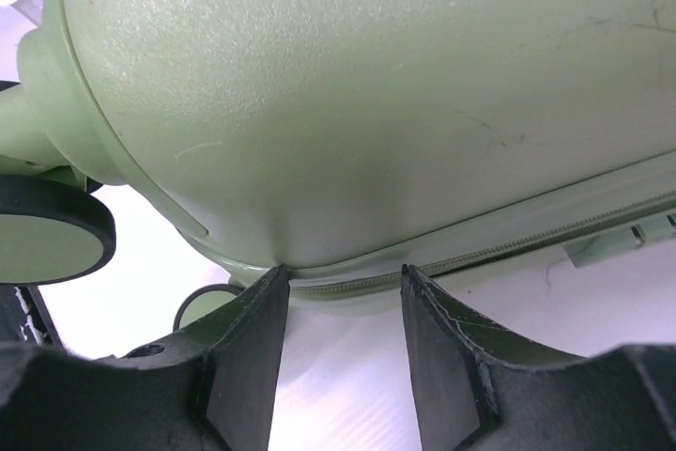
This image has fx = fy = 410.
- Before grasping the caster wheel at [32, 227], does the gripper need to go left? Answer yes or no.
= yes
